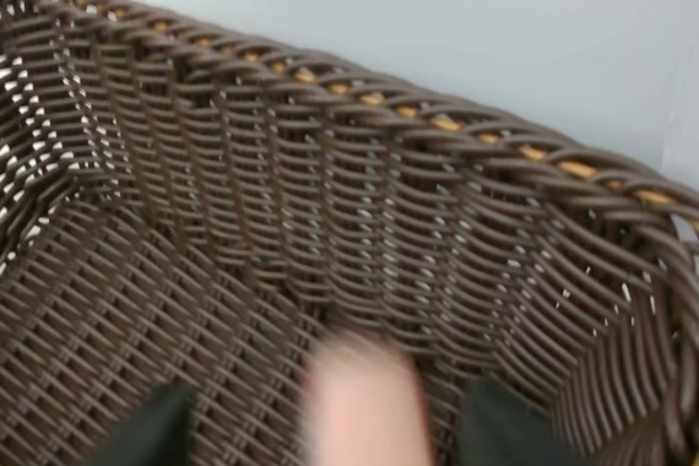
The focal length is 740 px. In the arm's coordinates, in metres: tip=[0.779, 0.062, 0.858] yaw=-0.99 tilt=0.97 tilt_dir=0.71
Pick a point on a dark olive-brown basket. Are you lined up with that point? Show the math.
Dark olive-brown basket: at (99, 179)
Spot straight below the gripper: below the image
Offset right in the image ~ -0.116 m
Offset up in the image ~ 0.151 m
Image right, in the arm's axes = (cos(yaw), sin(yaw)) = (cos(-0.99), sin(-0.99)) = (0.549, -0.836)
Image up, in the arm's axes = (-sin(yaw), cos(yaw)) = (0.836, 0.549)
Move = offset right * image right + offset up * image up = -0.116 * (0.549, -0.836) + 0.151 * (0.836, 0.549) = (0.063, 0.180) m
Target = tip + move = (0.779, 0.062) + (0.063, 0.180) = (0.842, 0.242) m
Distance to move = sqrt(0.063**2 + 0.180**2) = 0.191 m
Lined up (within 0.02 m)? 0.191 >= 0.02, so no
